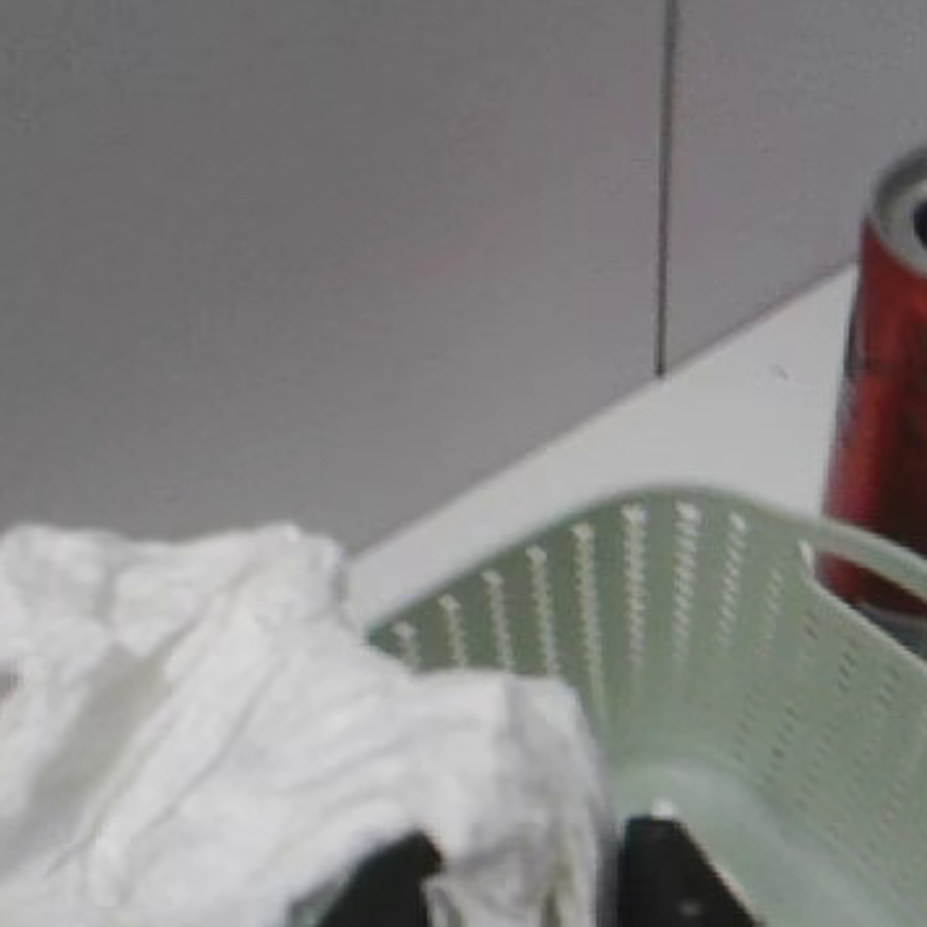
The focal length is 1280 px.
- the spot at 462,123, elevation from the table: 5.5 inches
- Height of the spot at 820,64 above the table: 4.0 inches
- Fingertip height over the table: 8.4 inches
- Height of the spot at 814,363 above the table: 0.0 inches
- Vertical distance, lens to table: 12.8 inches
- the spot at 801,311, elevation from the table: 0.0 inches
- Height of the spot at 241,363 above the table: 3.9 inches
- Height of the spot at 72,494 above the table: 3.4 inches
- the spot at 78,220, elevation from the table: 6.4 inches
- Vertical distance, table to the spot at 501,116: 5.4 inches
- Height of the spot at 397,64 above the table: 6.5 inches
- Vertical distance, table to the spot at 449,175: 5.0 inches
